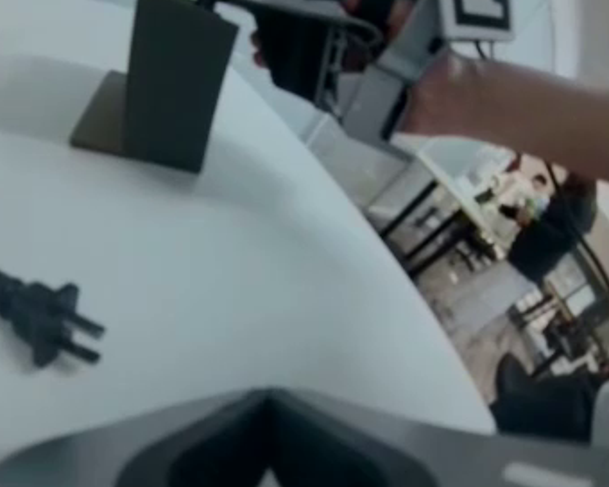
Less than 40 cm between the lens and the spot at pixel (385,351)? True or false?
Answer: True
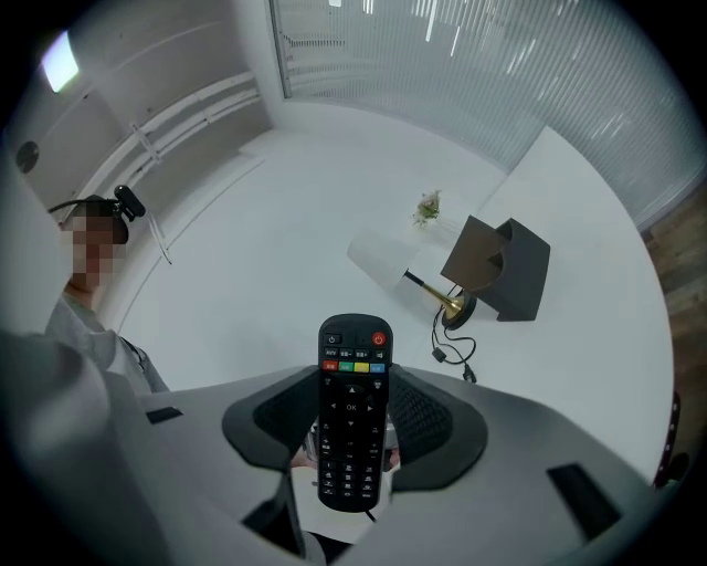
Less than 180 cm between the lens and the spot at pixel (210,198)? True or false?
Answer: True
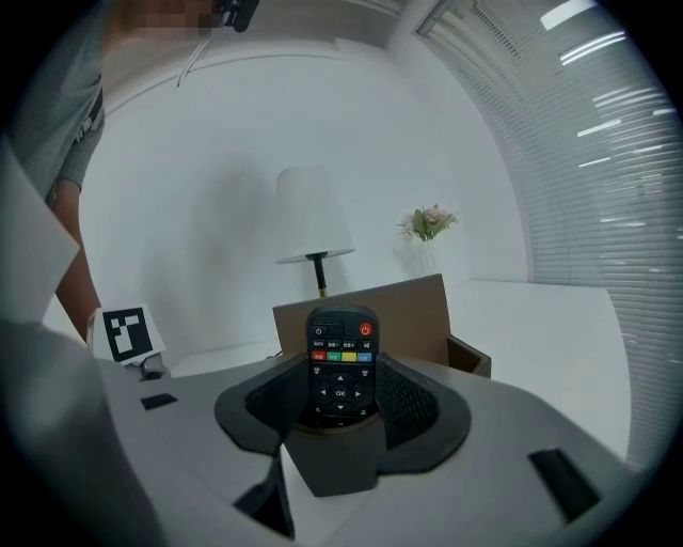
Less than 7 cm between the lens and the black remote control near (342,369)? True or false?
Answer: False
